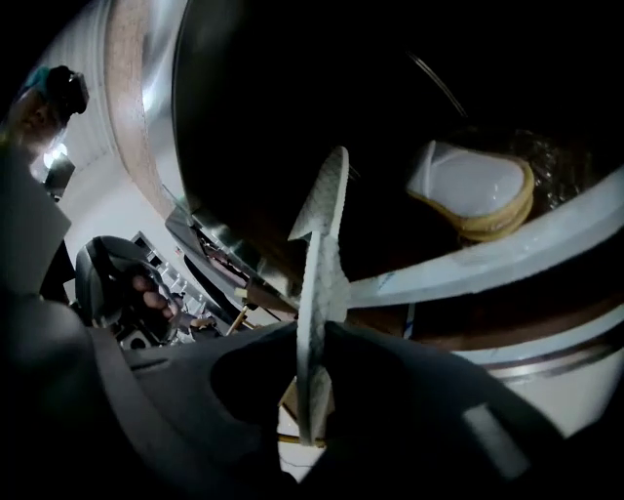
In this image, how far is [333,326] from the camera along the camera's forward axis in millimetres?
94

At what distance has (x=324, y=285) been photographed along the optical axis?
0.102 metres

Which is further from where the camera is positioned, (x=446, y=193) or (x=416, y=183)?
(x=416, y=183)

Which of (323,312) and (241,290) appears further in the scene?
(241,290)

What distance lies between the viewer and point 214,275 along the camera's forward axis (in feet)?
1.628

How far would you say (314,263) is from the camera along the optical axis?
0.102 metres

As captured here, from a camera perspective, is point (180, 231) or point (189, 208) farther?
point (180, 231)

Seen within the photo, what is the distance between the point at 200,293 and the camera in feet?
7.791

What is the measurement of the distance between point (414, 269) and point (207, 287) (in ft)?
3.683

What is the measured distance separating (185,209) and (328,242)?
20.3cm

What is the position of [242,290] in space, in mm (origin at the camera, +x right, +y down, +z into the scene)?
(-155, 90, 297)

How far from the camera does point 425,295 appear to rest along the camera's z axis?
0.359ft

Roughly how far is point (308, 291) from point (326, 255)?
0.028 meters

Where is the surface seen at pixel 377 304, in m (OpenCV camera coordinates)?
(0.074, 0.063, 0.156)

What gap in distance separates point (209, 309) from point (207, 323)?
110.3 cm

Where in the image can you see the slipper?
[480, 189]

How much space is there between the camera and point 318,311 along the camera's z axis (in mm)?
98

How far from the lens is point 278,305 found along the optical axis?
0.900 ft
